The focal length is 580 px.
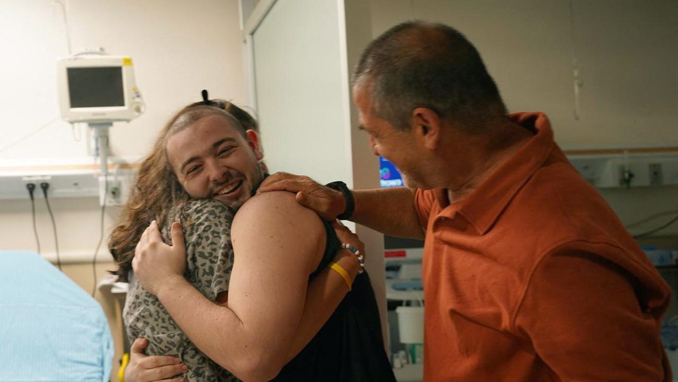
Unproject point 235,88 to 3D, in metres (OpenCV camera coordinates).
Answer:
(-0.53, -0.53, 2.98)

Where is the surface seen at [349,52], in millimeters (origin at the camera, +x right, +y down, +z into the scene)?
(22, -299, 1256)

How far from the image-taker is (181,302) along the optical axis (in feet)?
3.02

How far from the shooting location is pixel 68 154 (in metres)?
2.79

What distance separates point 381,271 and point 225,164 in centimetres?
45

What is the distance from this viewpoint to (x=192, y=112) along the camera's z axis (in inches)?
45.3

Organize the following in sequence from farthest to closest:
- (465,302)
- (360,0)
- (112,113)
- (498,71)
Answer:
(498,71), (112,113), (360,0), (465,302)

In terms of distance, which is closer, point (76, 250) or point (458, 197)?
point (458, 197)

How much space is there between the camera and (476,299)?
920 millimetres

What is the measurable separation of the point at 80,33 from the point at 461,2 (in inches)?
76.9

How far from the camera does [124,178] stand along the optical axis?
277 cm

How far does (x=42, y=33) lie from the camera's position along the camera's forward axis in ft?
9.09

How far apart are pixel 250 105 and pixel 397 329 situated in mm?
1267

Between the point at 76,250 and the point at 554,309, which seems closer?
the point at 554,309

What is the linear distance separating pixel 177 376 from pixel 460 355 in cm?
48

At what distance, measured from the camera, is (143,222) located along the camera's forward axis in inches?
45.6

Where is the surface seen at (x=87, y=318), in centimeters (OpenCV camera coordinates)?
(-92, 46, 212)

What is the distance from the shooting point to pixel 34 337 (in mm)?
1904

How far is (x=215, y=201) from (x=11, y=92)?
87.3 inches

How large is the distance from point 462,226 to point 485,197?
0.09 m

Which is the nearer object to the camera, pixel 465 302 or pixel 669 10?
pixel 465 302

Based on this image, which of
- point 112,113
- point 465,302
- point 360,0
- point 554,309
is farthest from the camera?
point 112,113

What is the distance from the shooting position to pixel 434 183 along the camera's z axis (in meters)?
1.02
